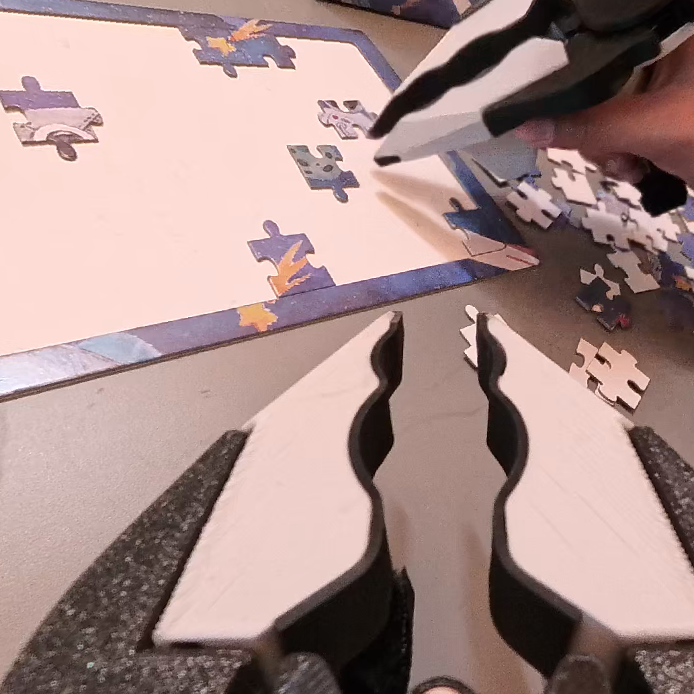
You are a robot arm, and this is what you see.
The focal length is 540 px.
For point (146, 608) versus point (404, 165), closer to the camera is point (146, 608).
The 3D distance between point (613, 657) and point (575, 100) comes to 215 millimetres.
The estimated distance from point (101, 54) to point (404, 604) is 287 millimetres.
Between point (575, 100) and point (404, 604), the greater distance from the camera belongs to point (575, 100).
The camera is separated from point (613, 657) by 56 millimetres.
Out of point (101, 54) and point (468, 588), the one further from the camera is point (101, 54).
